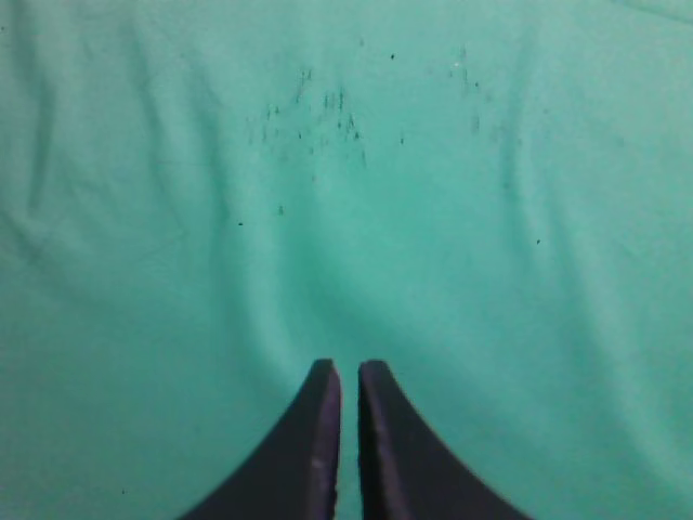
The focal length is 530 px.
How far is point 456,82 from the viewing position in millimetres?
263

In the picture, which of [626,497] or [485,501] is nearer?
[485,501]

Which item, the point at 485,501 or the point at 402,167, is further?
the point at 402,167

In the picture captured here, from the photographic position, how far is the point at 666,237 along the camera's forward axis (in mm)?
243

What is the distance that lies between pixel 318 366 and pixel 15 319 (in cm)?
21.4

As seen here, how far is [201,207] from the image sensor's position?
26.0 cm

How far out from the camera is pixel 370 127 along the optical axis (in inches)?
10.30

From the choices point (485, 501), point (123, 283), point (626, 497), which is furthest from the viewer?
point (123, 283)

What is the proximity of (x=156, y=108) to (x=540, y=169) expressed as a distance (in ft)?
0.630

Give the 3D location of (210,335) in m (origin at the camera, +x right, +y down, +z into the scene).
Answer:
(-0.065, 0.044, 0.249)

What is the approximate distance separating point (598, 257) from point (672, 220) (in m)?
0.038

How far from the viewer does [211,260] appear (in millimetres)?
255

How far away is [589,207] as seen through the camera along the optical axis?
24.7 centimetres

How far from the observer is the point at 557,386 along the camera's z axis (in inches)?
9.20

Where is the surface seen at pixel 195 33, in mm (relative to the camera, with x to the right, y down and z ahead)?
(-79, -107, 277)

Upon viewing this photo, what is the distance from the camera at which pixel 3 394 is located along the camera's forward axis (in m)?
0.251

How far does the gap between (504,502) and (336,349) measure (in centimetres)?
17.9

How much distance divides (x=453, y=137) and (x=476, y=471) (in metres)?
0.152

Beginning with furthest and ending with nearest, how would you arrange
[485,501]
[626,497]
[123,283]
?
[123,283] > [626,497] > [485,501]

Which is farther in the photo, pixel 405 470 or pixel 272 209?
pixel 272 209

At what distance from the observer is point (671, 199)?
0.246 metres

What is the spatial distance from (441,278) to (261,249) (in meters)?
0.086

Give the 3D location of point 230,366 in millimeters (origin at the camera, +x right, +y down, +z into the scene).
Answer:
(-55, 58, 245)
